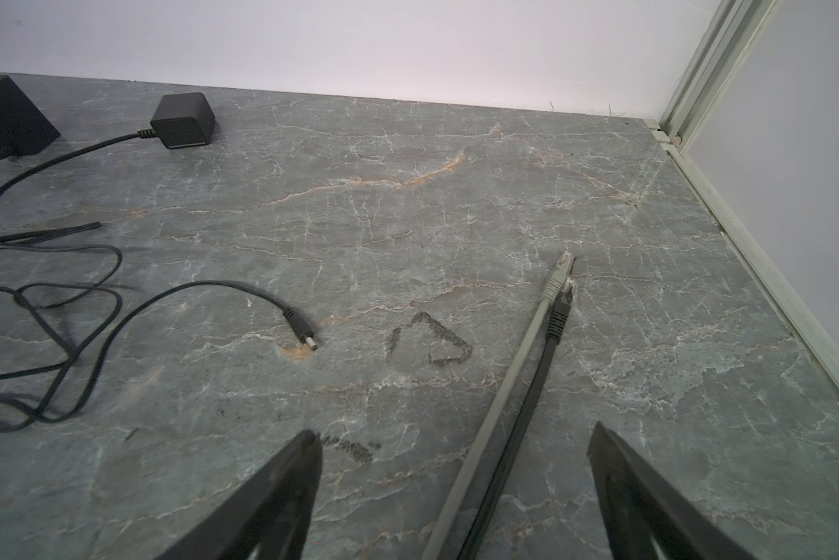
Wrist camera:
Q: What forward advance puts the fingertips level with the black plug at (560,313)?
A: 9.6 cm
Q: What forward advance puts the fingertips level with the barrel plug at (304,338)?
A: 8.3 cm
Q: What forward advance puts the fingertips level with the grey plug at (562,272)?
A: 12.2 cm
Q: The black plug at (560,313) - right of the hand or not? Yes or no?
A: yes
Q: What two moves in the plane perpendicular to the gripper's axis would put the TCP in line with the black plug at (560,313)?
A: right: 6.5 cm / down: 2.2 cm
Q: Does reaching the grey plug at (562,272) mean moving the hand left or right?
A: right
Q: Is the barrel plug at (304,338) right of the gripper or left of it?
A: left
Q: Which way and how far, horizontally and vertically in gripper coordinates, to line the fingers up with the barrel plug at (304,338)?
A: left: 8.4 cm / down: 2.8 cm
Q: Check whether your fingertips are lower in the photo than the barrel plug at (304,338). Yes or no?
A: yes
